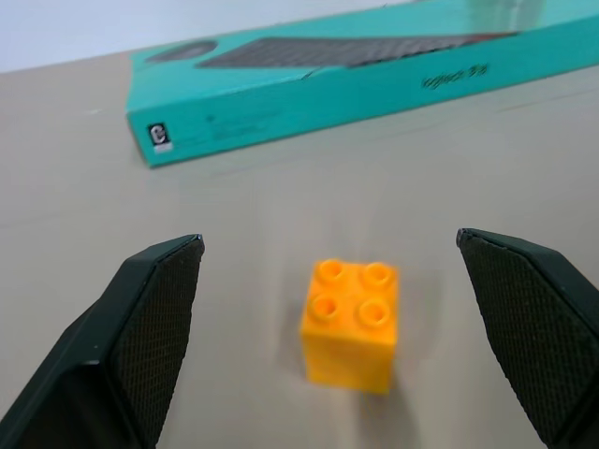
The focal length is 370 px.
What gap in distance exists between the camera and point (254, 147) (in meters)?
0.27

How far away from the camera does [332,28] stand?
33.3 cm

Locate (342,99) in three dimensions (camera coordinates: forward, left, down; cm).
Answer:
(26.2, -3.0, -9.0)

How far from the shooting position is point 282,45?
305mm

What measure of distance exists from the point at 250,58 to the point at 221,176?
0.352ft

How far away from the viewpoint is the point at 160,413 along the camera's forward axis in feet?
0.23

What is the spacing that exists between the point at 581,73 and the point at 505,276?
340mm

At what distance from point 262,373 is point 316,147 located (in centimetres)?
17.0

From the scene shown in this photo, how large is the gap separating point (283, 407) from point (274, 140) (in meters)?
0.19

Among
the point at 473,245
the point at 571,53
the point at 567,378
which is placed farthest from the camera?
the point at 571,53

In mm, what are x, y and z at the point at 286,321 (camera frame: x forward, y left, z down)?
(147, 5, 38)

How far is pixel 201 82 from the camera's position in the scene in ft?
0.82

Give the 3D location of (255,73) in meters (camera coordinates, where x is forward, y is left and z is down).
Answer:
(0.257, 0.031, -0.106)

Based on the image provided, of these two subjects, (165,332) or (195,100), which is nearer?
(165,332)

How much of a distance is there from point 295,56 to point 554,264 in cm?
25.3

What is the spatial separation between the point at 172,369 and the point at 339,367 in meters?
0.06

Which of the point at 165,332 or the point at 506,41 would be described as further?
the point at 506,41

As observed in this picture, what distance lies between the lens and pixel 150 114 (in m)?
0.23

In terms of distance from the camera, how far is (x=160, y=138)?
24.2cm

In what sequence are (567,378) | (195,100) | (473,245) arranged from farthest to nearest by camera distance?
1. (195,100)
2. (473,245)
3. (567,378)

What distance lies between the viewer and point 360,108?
0.27 meters

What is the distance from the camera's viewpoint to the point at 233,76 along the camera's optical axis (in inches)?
10.06

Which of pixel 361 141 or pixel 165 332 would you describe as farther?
pixel 361 141
